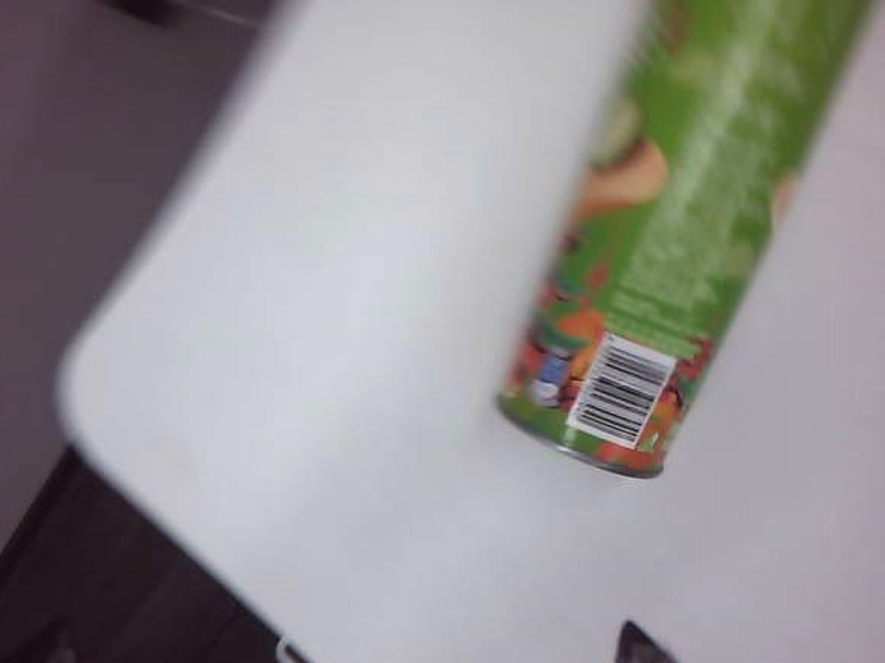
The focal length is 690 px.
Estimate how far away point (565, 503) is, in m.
0.308
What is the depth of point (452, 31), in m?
0.281
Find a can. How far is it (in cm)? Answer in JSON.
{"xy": [707, 130], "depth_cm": 20.3}
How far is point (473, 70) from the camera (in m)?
0.282
